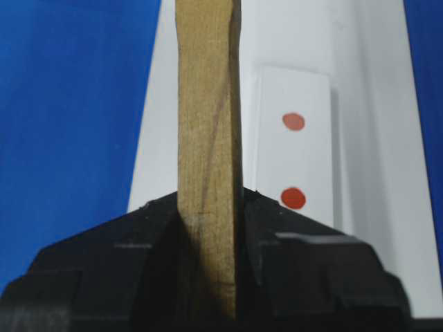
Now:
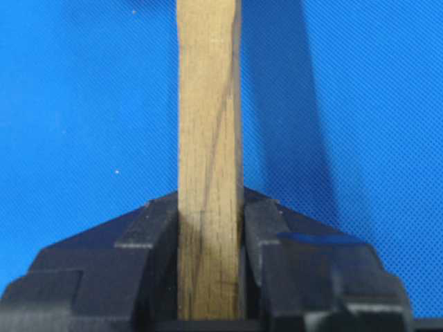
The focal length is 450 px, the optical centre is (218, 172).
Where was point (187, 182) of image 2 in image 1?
moved
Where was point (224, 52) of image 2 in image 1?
moved
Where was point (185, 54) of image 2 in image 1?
moved
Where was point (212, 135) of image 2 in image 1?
moved
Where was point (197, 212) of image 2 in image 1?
moved
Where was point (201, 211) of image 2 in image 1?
moved
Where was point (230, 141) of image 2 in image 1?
moved
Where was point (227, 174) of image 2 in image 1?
moved
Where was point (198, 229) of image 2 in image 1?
moved
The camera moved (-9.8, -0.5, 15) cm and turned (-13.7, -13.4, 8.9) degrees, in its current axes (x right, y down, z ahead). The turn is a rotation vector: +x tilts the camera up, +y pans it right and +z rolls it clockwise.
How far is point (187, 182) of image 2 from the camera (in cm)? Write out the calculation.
In image 1: it moved, so can't triangulate
Estimated depth ≈ 12.0 cm
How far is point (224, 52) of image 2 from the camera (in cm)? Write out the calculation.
In image 1: it moved, so can't triangulate
Estimated depth ≈ 12.3 cm
